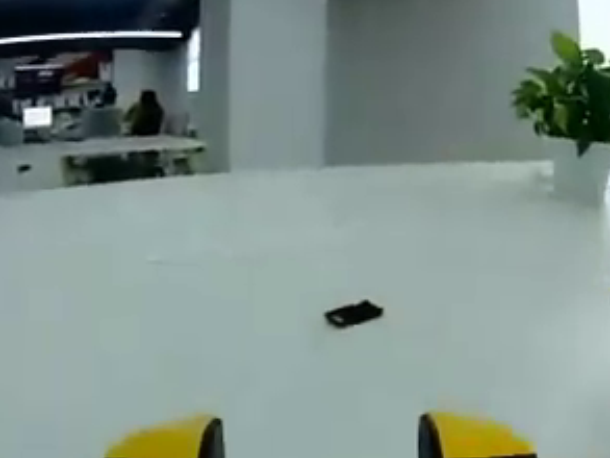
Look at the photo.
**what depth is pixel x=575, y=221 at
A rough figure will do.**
around 24 in

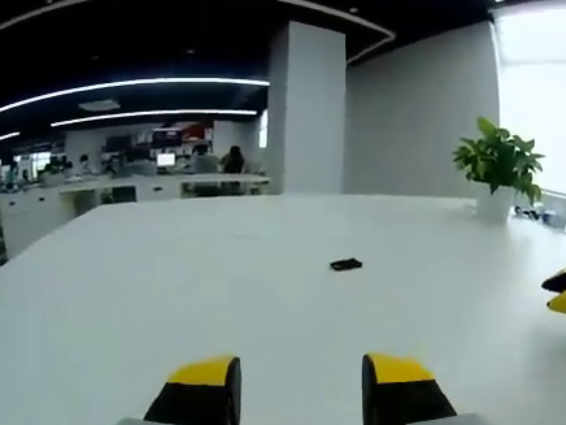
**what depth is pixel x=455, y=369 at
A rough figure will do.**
around 6 in

